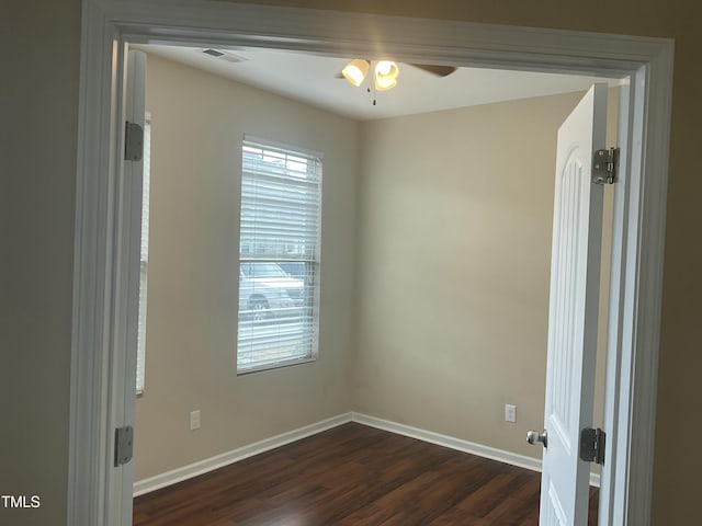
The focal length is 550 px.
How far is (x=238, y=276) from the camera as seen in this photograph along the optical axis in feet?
12.5

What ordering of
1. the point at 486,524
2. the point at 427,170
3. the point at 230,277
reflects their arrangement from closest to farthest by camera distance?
the point at 486,524, the point at 230,277, the point at 427,170

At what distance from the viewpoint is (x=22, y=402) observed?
1211 mm

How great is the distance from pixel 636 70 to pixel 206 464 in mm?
3369

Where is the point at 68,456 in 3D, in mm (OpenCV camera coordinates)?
(-625, 428, 1218)

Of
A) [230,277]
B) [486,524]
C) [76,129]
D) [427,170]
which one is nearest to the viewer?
[76,129]

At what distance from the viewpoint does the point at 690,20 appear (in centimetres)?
129

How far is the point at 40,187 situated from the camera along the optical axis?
1.21 meters

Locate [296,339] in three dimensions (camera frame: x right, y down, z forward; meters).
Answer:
(-0.43, 0.60, 4.37)

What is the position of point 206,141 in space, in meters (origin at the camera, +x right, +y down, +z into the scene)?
(-0.93, -0.78, 3.55)

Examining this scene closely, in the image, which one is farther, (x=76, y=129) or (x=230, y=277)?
(x=230, y=277)

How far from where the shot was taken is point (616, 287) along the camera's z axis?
1.34 meters

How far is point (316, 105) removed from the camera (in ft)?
14.1

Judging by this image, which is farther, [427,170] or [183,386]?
[427,170]

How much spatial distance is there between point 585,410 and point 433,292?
2.95 m

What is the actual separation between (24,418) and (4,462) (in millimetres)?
106

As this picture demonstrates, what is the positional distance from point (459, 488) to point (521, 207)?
196 centimetres

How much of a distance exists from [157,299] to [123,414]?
212 centimetres

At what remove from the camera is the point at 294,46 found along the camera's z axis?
127 centimetres

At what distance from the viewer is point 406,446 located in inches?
168

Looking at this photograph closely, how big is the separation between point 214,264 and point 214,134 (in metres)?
0.85

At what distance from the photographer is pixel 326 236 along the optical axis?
456 centimetres

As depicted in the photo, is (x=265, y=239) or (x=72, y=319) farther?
(x=265, y=239)
